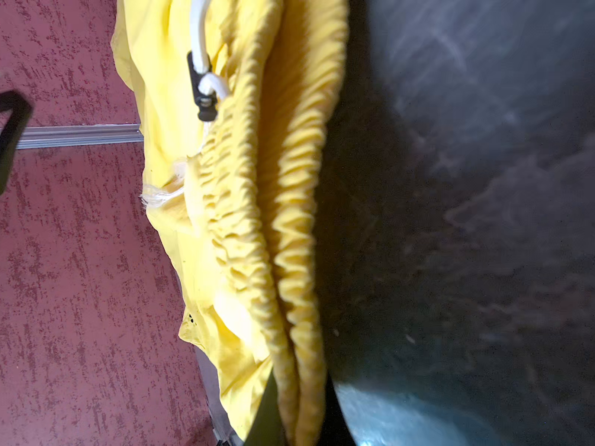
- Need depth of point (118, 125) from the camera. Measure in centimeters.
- approx. 70.0 cm
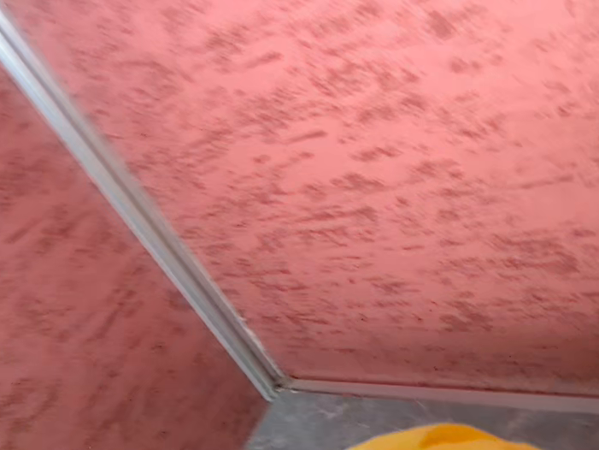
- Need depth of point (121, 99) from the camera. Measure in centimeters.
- approx. 75.7 cm
